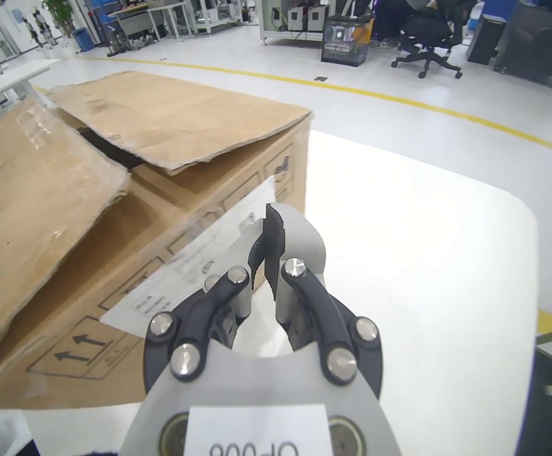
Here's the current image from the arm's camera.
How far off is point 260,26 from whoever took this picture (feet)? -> Approximately 9.3 ft.
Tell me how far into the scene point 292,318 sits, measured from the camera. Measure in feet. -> Approximately 0.3 ft.
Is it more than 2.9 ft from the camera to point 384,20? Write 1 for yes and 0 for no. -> 1
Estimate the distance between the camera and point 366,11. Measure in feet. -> Approximately 6.6 ft.
